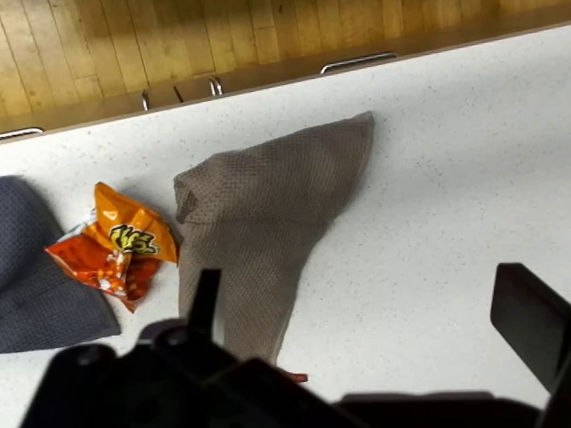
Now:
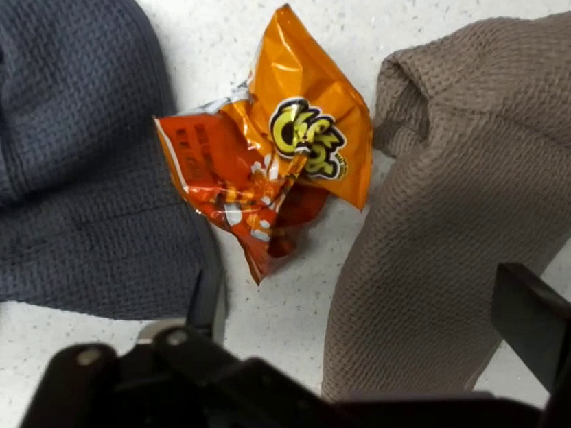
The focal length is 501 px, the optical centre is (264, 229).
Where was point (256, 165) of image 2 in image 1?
[109, 256]
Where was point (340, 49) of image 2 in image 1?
[147, 175]
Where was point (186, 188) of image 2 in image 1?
[75, 273]
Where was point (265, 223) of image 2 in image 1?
[120, 287]
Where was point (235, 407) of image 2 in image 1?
on the gripper
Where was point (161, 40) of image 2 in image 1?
[42, 193]
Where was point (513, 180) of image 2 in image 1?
[244, 243]
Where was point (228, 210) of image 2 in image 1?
[101, 282]
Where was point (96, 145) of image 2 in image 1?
[17, 266]
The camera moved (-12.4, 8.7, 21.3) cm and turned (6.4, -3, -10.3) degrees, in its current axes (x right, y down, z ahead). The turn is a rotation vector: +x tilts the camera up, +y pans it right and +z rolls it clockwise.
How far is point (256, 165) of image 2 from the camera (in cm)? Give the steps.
Match in image 1: (109, 256)
Lens distortion: small
With the camera's turn undone = (109, 256) rotated by (-6.4, 3, 10.3) degrees = (129, 286)
Parallax in x = 129 - 256 = -127 px
Pixels from centre = 129 - 264 = -135 px
Depth = (focal length * move right - pixels from centre * move ahead) / parallax = (501 * (-12.4) - (-135) * 21.3) / (-127) = (-6212.4 - (-2875.5)) / (-127) = -3336.9 / (-127) = 26.3 cm
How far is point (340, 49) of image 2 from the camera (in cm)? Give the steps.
Match in image 1: (147, 175)
Lens distortion: small
With the camera's turn undone = (147, 175) rotated by (-6.4, 3, 10.3) degrees = (181, 214)
Parallax in y = 214 - 49 = 165 px
Pixels from centre = 214 - 229 = -15 px
Depth = (focal length * move down - pixels from centre * move ahead) / parallax = (501 * 8.7 - (-15) * 21.3) / 165 = (4358.7 - (-319.5)) / 165 = 4678.2 / 165 = 28.4 cm
